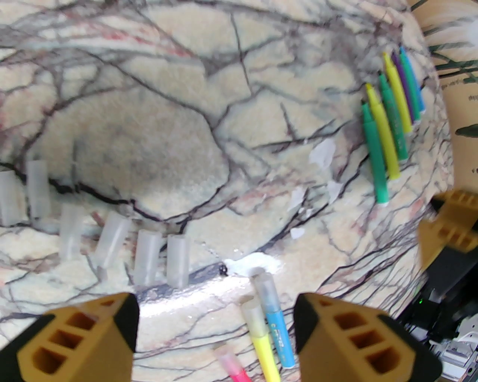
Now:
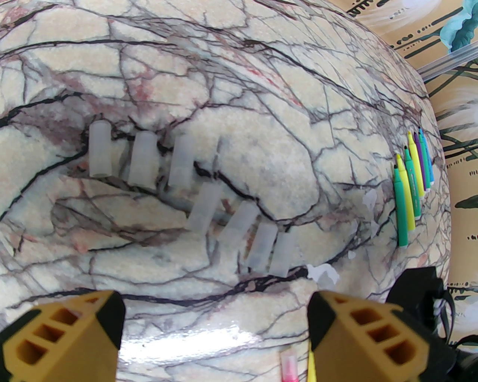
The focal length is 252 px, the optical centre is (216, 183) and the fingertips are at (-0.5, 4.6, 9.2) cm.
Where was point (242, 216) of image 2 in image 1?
[111, 229]
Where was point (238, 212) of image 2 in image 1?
[107, 225]
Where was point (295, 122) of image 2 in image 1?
[180, 82]
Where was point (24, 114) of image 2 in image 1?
out of view
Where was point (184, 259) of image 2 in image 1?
[73, 279]
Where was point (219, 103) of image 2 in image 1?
[69, 98]
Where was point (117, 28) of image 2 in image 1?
out of view
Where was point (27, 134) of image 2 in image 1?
out of view
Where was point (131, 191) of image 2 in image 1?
[12, 227]
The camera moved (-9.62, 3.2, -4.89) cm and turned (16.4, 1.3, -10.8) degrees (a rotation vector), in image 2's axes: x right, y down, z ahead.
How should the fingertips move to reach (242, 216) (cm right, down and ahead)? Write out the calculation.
Same point in image 1: (111, 229)
Lens distortion: small
Corrected for the turn = (111, 229) rotated by (-16.4, -1.3, 10.8) degrees = (80, 286)
Parallax in x = 80 - 242 = -162 px
Pixels from centre = 80 - 216 = -136 px
Depth = (focal length * move right - pixels from centre * move ahead) / parallax = (252 * (-9.62) - (-136) * (-4.89)) / (-162) = (-2424.24 - 665.04) / (-162) = -3089.28 / (-162) = 19.1 cm
Right of the camera = (x - centre x) * depth / focal length = (242 - 216) * 19.1 / 252 = 2.0 cm
Down from the camera = (y - centre y) * depth / focal length = (216 - 183) * 19.1 / 252 = 2.5 cm
From the fingertips = (right, down, depth) - fingertips = (2.0, 2.5, 19.1) - (-0.5, 4.6, 9.2) = (2.5, -2.1, 9.9) cm
Would the fingertips close on that exact spot? no
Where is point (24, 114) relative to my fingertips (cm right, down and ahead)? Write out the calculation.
Same point in image 1: out of view, so can't triangulate
Depth ≈ 13.7 cm
Right of the camera ≈ -14.5 cm
Down from the camera ≈ -5.2 cm
From the fingertips = (right, down, depth) - fingertips = (-14.5, -5.2, 13.7) - (-0.5, 4.6, 9.2) = (-14.0, -9.8, 4.5) cm
Would the fingertips close on that exact spot? no
